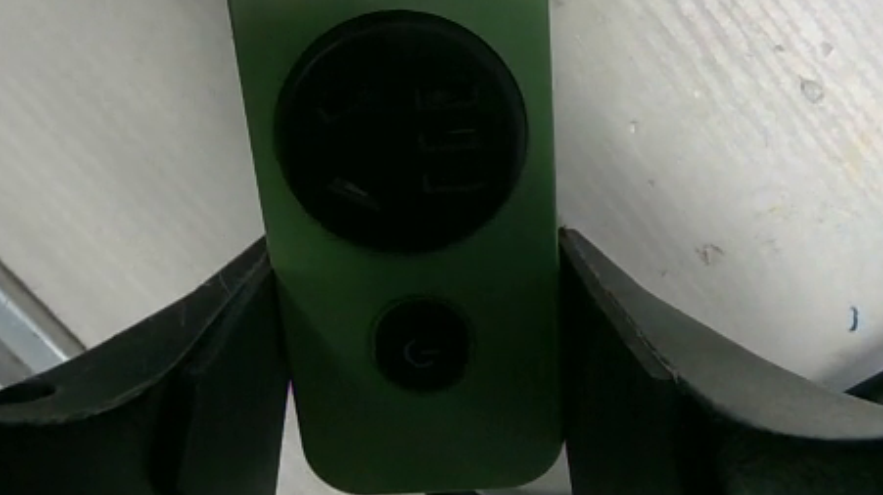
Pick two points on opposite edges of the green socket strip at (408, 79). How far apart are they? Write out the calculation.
Real size ≈ 4.6 cm
Edges: (244, 86), (551, 73)
Size in the image = sqrt((551 - 244)^2 + (86 - 73)^2) = 307 px
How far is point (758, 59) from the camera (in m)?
0.140
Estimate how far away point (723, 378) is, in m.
0.078
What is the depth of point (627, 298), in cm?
10.7
